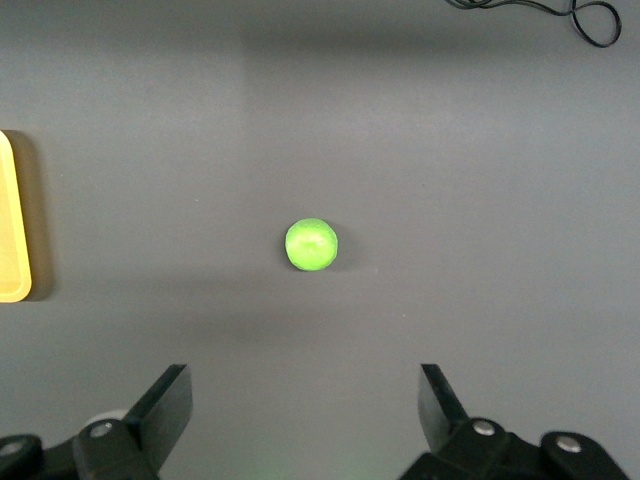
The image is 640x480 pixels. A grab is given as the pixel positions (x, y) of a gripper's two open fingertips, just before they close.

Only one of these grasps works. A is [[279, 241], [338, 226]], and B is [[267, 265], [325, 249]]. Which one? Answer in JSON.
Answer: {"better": "A", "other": "finger_hits_object"}

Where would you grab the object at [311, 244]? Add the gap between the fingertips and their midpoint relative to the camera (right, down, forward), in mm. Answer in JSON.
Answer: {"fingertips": [[280, 235], [342, 251]], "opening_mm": 90, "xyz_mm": [-15, 2, 544]}

